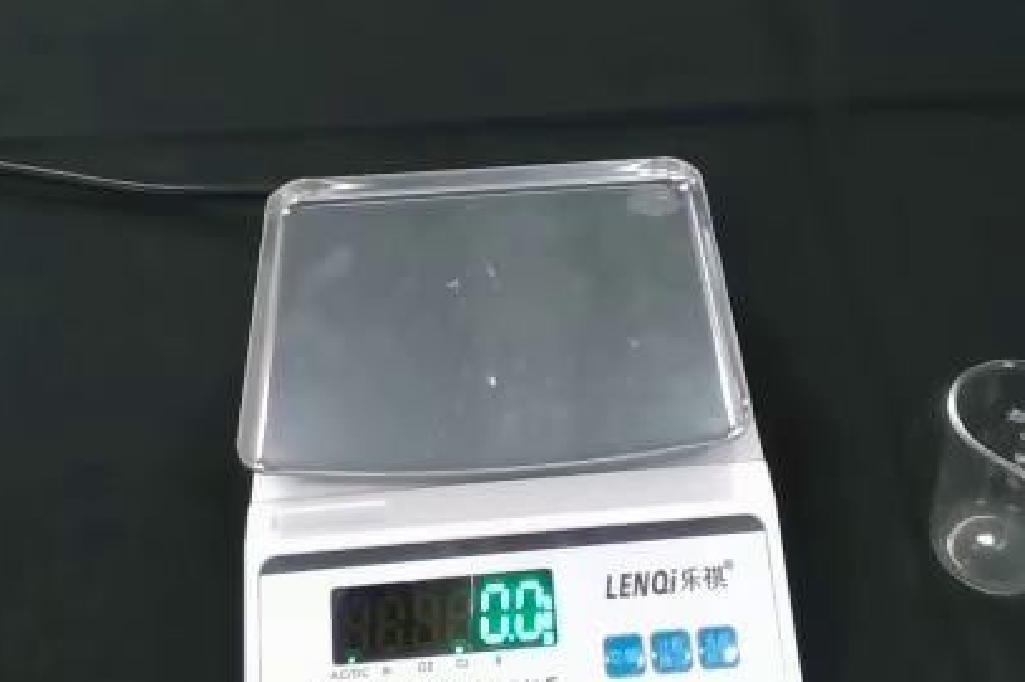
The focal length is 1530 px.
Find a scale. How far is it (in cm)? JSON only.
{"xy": [515, 534], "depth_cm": 54.3}
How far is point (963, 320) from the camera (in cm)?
68.5
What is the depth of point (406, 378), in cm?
57.5
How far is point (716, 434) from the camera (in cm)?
55.0
